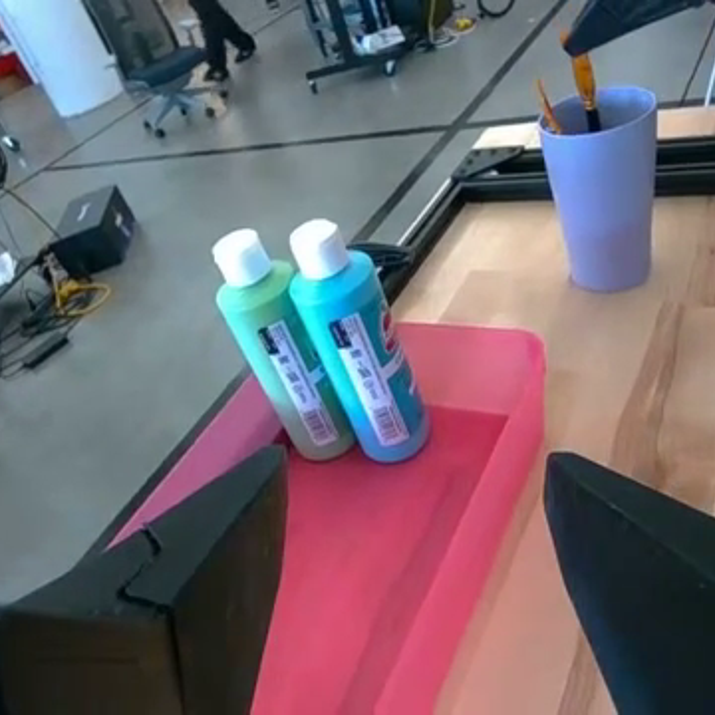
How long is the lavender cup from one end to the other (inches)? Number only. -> 6
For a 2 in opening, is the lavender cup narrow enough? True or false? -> false
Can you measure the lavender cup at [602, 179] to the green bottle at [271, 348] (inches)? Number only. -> 10
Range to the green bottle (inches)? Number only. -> 15
